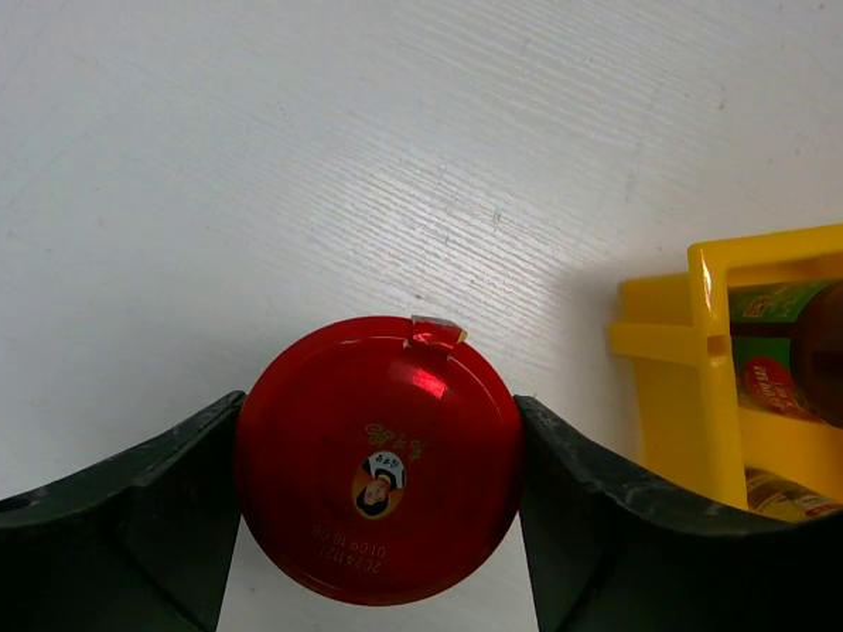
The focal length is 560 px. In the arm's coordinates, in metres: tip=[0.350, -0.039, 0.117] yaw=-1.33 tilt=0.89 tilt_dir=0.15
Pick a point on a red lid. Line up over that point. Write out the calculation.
Red lid: at (376, 472)
Where the gripper would land: (382, 407)
Offset right in the picture: about -0.003 m
Offset up in the picture: about -0.011 m
Picture right, in the arm's axes = (cos(yaw), sin(yaw)) = (cos(-1.33), sin(-1.33)) = (0.238, -0.971)
Picture up, in the arm's axes = (-sin(yaw), cos(yaw)) = (0.971, 0.238)
Move = offset right * picture right + offset up * picture up = -0.003 * (0.238, -0.971) + (-0.011) * (0.971, 0.238) = (-0.011, 0.000) m
Target = tip + move = (0.350, -0.039) + (-0.011, 0.000) = (0.339, -0.039) m
Length of the move = sqrt((-0.011)^2 + 0.000^2) = 0.011 m
Lined up to begin with (within 0.02 m)? 0.011 < 0.02, so yes
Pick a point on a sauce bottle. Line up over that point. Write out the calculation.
Sauce bottle: at (798, 332)
Where the gripper would land: (382, 407)
Offset right in the picture: about 0.135 m
Offset up in the picture: about 0.020 m
Picture right, in the arm's axes = (cos(yaw), sin(yaw)) = (cos(-1.33), sin(-1.33)) = (0.238, -0.971)
Picture up, in the arm's axes = (-sin(yaw), cos(yaw)) = (0.971, 0.238)
Move = offset right * picture right + offset up * picture up = 0.135 * (0.238, -0.971) + 0.020 * (0.971, 0.238) = (0.052, -0.126) m
Target = tip + move = (0.350, -0.039) + (0.052, -0.126) = (0.402, -0.165) m
Length of the move = sqrt(0.052^2 + (-0.126)^2) = 0.136 m
Lined up to begin with (within 0.02 m)? 0.136 >= 0.02, so no
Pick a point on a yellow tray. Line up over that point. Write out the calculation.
Yellow tray: at (700, 439)
Where the gripper would land: (382, 407)
Offset right in the picture: about 0.117 m
Offset up in the picture: about -0.017 m
Picture right, in the arm's axes = (cos(yaw), sin(yaw)) = (cos(-1.33), sin(-1.33)) = (0.238, -0.971)
Picture up, in the arm's axes = (-sin(yaw), cos(yaw)) = (0.971, 0.238)
Move = offset right * picture right + offset up * picture up = 0.117 * (0.238, -0.971) + (-0.017) * (0.971, 0.238) = (0.011, -0.118) m
Target = tip + move = (0.350, -0.039) + (0.011, -0.118) = (0.361, -0.157) m
Length of the move = sqrt(0.011^2 + (-0.118)^2) = 0.119 m
Lined up to begin with (within 0.02 m)? 0.119 >= 0.02, so no
